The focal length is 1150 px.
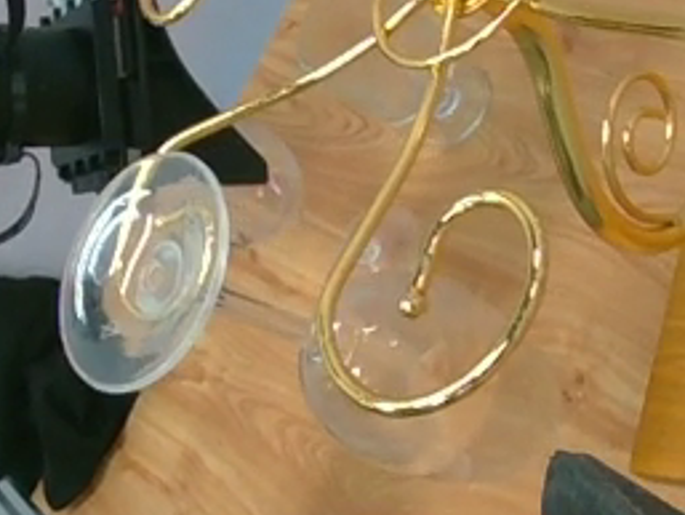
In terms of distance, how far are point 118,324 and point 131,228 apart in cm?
2.8

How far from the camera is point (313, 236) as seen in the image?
31.26 inches

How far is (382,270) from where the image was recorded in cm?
72.8

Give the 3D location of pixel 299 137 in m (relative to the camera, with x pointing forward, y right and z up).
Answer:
(0.846, -0.033, 0.087)

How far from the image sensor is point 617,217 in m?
0.342

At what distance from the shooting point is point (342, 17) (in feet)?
2.848

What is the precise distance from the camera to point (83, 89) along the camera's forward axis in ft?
1.730

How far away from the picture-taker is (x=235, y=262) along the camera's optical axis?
841mm

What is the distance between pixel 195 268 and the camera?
307 mm

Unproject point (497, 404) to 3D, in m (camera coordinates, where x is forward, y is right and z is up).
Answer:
(0.634, 0.084, -0.081)

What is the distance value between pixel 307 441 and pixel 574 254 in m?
0.206

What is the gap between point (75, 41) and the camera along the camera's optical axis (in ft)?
1.733

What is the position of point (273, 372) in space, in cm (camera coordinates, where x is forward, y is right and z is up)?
(76.8, -4.8, -7.8)

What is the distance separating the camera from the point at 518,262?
0.662m
